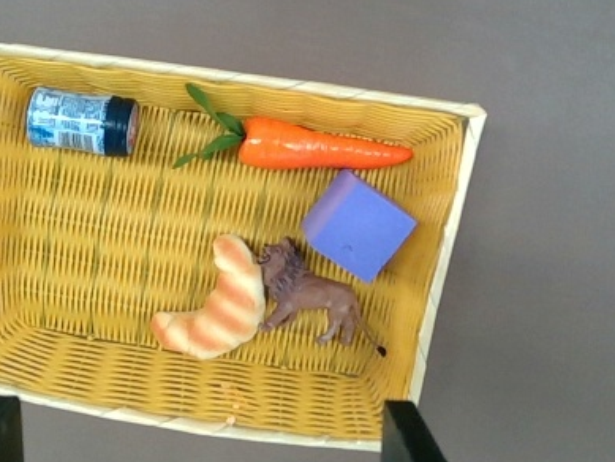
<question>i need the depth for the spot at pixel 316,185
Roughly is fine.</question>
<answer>53 centimetres</answer>
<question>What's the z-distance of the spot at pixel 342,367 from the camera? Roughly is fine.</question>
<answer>56 centimetres</answer>
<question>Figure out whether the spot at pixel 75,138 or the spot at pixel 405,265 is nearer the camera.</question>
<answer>The spot at pixel 75,138</answer>
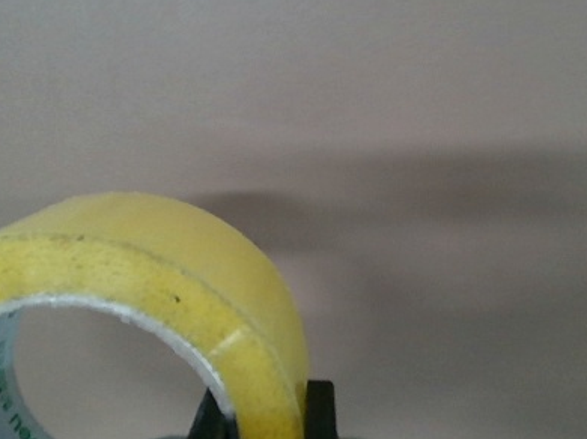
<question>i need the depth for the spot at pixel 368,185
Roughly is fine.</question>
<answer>25 centimetres</answer>
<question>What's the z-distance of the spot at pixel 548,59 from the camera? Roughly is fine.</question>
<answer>23 centimetres</answer>
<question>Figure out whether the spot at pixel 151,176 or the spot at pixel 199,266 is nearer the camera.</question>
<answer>The spot at pixel 199,266</answer>
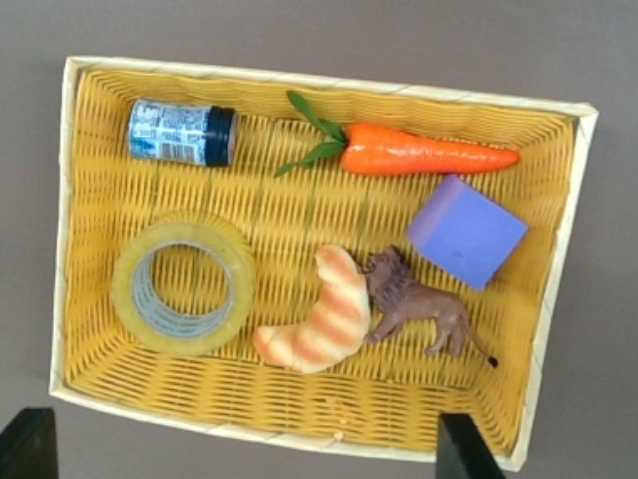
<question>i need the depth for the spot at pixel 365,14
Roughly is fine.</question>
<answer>51 centimetres</answer>
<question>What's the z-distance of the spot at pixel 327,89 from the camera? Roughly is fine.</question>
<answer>47 centimetres</answer>
